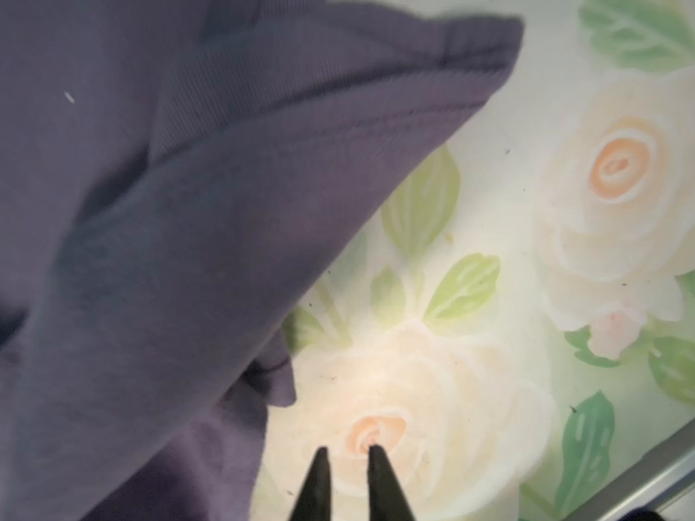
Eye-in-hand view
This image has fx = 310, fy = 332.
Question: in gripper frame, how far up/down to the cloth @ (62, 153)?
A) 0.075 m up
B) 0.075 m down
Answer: A) 0.075 m up

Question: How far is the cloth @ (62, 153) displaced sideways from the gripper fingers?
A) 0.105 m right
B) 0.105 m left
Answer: B) 0.105 m left

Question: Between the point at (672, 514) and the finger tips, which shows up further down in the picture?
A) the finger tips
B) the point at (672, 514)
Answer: B) the point at (672, 514)

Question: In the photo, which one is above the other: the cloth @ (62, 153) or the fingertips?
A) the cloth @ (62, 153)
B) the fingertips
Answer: A) the cloth @ (62, 153)

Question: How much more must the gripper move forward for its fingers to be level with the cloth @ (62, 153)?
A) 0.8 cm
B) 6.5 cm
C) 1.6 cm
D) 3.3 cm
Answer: B) 6.5 cm

